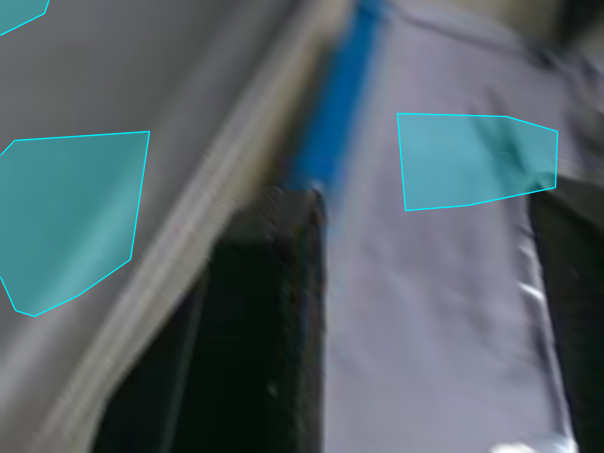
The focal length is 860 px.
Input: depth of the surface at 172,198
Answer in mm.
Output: 214 mm
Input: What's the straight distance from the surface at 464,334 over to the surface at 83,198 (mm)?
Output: 99 mm
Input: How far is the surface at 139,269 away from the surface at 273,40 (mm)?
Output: 83 mm
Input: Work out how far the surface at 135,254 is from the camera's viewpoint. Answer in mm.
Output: 204 mm
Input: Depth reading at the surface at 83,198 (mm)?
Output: 217 mm
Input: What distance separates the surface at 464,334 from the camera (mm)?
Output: 185 mm
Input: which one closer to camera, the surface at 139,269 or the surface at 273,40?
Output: the surface at 139,269
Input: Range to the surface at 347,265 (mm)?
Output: 199 mm
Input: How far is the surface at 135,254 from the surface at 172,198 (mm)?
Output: 18 mm
